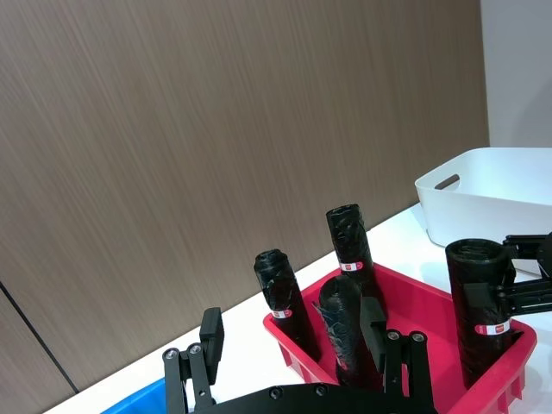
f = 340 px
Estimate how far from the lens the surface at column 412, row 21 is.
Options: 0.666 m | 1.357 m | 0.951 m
0.666 m
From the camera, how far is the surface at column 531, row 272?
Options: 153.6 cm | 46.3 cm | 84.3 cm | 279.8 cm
46.3 cm
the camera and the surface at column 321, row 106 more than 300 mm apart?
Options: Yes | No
Yes
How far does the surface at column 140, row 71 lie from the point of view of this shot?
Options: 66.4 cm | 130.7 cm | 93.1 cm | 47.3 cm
47.3 cm
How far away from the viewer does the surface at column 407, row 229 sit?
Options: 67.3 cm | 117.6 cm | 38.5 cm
67.3 cm
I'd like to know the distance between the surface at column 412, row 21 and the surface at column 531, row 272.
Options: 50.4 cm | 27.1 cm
50.4 cm
